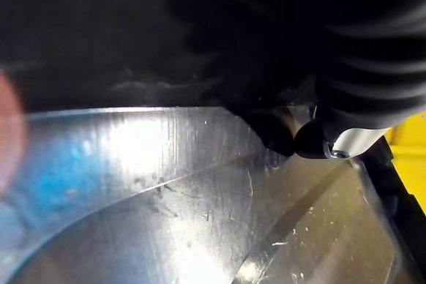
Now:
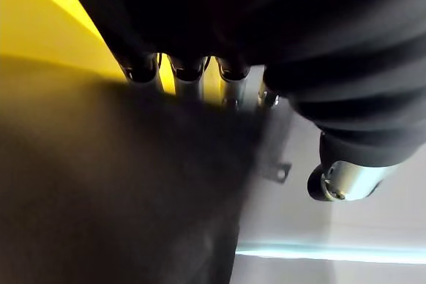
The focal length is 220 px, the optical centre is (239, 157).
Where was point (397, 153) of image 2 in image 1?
moved
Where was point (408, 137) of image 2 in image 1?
moved
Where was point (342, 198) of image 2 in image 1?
on the gripper
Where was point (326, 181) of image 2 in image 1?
on the gripper
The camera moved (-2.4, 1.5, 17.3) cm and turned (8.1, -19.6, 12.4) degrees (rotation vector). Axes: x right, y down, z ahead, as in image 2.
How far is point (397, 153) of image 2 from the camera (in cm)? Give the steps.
Same point in image 1: it moved, so can't triangulate
Depth by eye ≈ 6.2 cm
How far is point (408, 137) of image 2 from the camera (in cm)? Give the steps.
Same point in image 1: it moved, so can't triangulate
Depth by eye ≈ 5.6 cm
